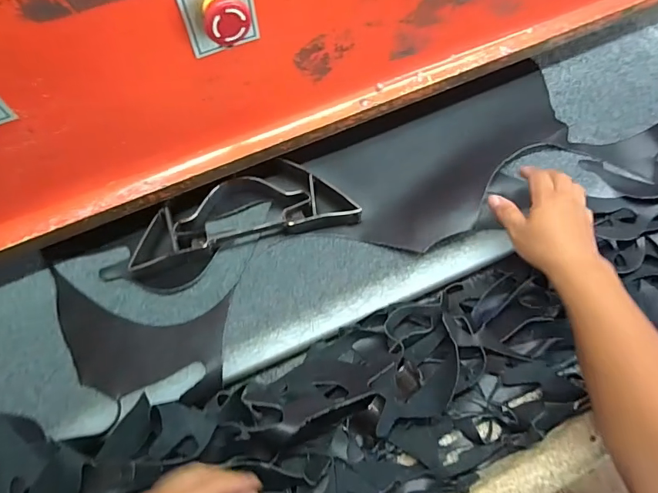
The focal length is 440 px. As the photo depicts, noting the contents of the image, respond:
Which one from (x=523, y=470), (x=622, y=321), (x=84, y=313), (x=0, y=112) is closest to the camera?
(x=0, y=112)

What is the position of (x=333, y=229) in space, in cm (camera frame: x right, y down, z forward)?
(0.5, -2.0, 53.6)

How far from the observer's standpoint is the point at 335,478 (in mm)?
432

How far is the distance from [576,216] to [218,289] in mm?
395

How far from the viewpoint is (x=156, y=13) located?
1.124 feet

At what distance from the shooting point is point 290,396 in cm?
43.3

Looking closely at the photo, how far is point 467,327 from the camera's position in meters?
0.49

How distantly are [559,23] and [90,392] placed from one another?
2.387 ft

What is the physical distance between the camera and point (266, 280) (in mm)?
509

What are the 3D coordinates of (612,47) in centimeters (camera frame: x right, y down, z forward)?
(42.9, -30.2, 66.5)

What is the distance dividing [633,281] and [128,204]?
1.921 feet

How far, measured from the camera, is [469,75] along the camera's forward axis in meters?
0.57

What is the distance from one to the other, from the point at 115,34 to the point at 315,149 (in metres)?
0.43

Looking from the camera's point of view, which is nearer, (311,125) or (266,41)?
(266,41)

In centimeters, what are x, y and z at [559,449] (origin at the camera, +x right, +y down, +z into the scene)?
(22.7, 19.9, 43.1)

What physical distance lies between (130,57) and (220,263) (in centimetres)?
23.3

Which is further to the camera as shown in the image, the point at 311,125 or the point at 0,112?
the point at 311,125

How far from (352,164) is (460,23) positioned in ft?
0.67

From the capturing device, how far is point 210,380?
46.5cm

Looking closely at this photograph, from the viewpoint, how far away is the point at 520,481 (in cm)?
42.0

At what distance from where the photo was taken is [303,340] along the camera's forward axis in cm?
48.3

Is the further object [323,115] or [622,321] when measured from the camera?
[323,115]

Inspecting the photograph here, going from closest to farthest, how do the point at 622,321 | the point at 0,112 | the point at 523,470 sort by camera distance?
the point at 0,112, the point at 622,321, the point at 523,470
